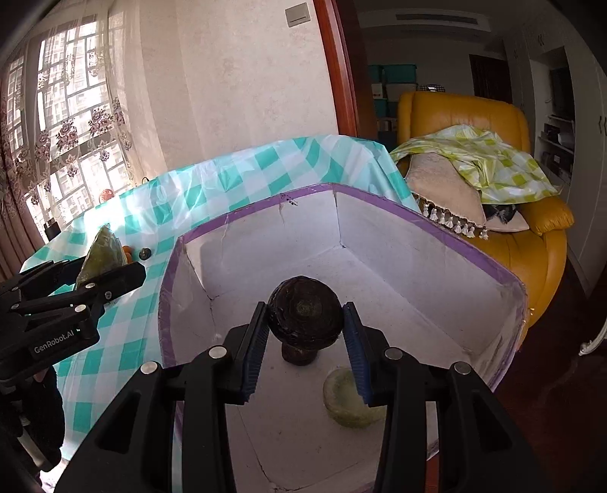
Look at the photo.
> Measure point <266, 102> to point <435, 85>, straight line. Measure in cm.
It comes to 347.2 cm.
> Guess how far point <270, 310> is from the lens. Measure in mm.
That's 116 mm.
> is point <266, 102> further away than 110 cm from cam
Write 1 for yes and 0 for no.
0
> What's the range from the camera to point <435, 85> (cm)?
Point <435, 85> sits about 254.0 cm away.
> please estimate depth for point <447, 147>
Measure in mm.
Estimated at 721 mm.
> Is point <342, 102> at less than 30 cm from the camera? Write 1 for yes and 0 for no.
0
